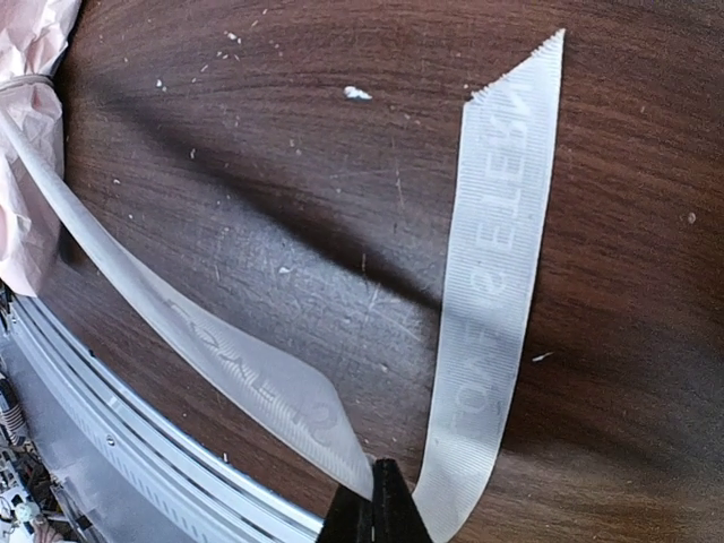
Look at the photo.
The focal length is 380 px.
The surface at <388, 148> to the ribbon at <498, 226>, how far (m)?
0.038 m
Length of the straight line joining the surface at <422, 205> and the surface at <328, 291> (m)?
0.043 m
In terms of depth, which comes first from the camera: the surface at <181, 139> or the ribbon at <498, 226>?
the ribbon at <498, 226>
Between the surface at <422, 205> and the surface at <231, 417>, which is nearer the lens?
the surface at <422, 205>
